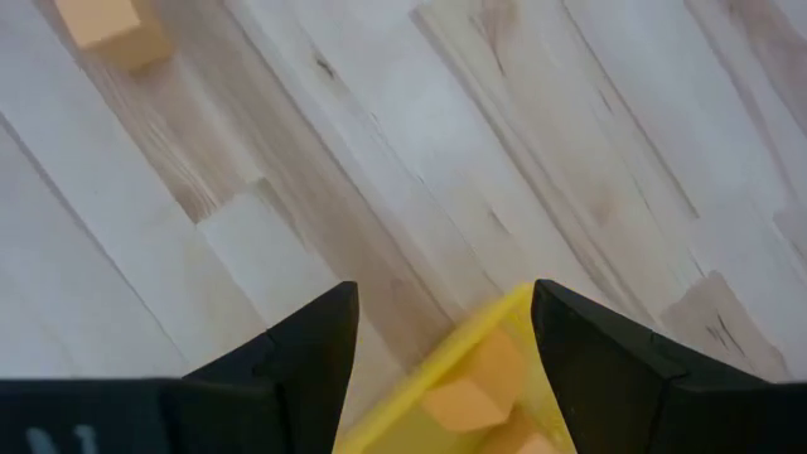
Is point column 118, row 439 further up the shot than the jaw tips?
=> no
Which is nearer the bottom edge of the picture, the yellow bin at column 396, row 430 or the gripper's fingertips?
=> the yellow bin at column 396, row 430
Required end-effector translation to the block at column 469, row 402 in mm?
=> 17 right, 87 down and 55 forward
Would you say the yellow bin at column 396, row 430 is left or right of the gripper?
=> left
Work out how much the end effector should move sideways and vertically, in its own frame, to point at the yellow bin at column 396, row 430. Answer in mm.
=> 18 left and 118 down
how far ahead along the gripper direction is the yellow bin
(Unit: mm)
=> 67
